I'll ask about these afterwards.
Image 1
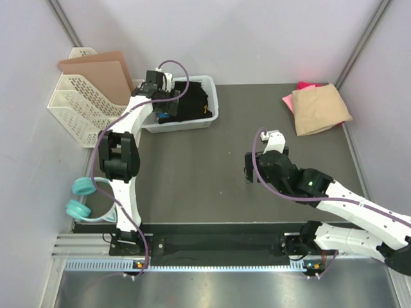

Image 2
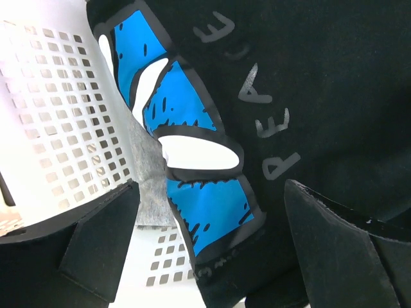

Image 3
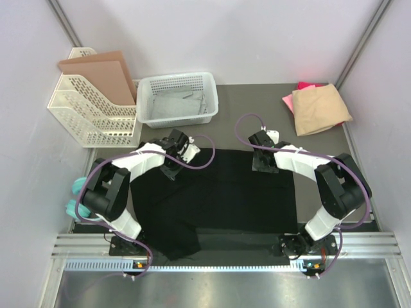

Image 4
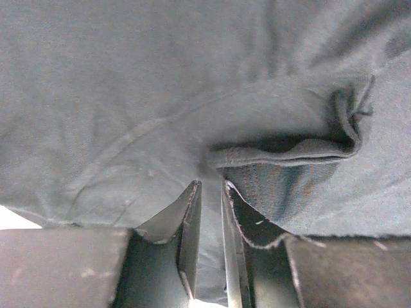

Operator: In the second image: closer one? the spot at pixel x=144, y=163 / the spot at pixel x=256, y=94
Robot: the spot at pixel x=256, y=94
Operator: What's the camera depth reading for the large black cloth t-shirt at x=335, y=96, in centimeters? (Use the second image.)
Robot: roughly 19.3 cm
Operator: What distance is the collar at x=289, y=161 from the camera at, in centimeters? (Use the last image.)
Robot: roughly 13.0 cm
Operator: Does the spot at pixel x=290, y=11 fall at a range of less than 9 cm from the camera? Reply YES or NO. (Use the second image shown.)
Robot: NO
